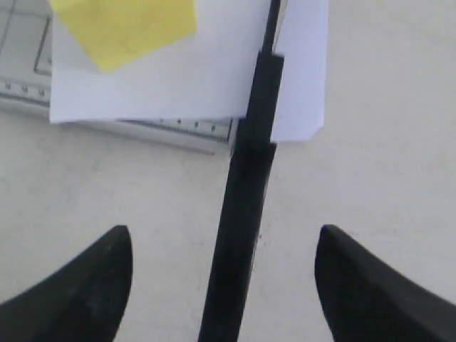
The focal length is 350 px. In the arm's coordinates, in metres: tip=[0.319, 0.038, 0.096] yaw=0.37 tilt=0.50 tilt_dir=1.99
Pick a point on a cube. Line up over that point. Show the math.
Cube: pixel (125, 29)
Going straight down, the gripper lands at: (226, 228)
Offset right in the picture ~ -0.053 m
Offset up in the picture ~ 0.103 m
Picture right, in the arm's axes = (cos(yaw), sin(yaw)) = (cos(0.37), sin(0.37)) = (0.932, 0.362)
Picture up, in the arm's axes = (-sin(yaw), cos(yaw)) = (-0.362, 0.932)
Move = offset right * picture right + offset up * picture up = -0.053 * (0.932, 0.362) + 0.103 * (-0.362, 0.932) = (-0.087, 0.077) m
Goal = tip + move = (0.319, 0.038) + (-0.087, 0.077) = (0.232, 0.115) m
Distance to move = sqrt((-0.087)**2 + 0.077**2) = 0.116 m
Lined up before the move (within 0.02 m)? 0.116 >= 0.02, so no
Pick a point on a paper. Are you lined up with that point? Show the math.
Paper: pixel (179, 79)
Going straight down, the gripper lands at: (226, 228)
Offset right in the picture ~ -0.028 m
Offset up in the picture ~ 0.087 m
Picture right, in the arm's axes = (cos(yaw), sin(yaw)) = (cos(0.37), sin(0.37)) = (0.932, 0.362)
Picture up, in the arm's axes = (-sin(yaw), cos(yaw)) = (-0.362, 0.932)
Move = offset right * picture right + offset up * picture up = -0.028 * (0.932, 0.362) + 0.087 * (-0.362, 0.932) = (-0.058, 0.071) m
Goal = tip + move = (0.319, 0.038) + (-0.058, 0.071) = (0.261, 0.109) m
Distance to move = sqrt((-0.058)**2 + 0.071**2) = 0.092 m
Lined up (within 0.02 m)? 0.092 >= 0.02, so no
